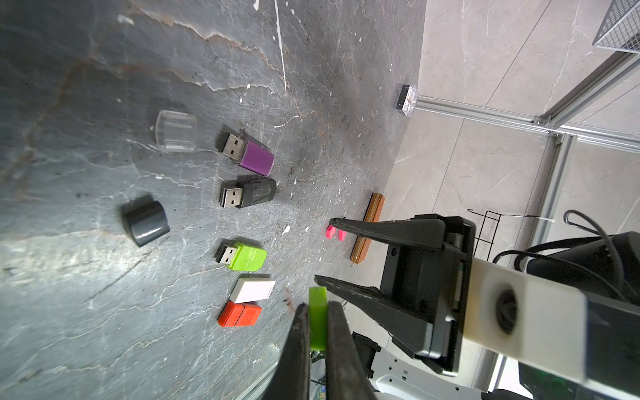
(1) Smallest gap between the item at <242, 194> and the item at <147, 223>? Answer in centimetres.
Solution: 4 cm.
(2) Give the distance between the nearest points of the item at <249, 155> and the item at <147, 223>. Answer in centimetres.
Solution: 4 cm.
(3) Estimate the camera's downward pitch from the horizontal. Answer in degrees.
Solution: 21°.
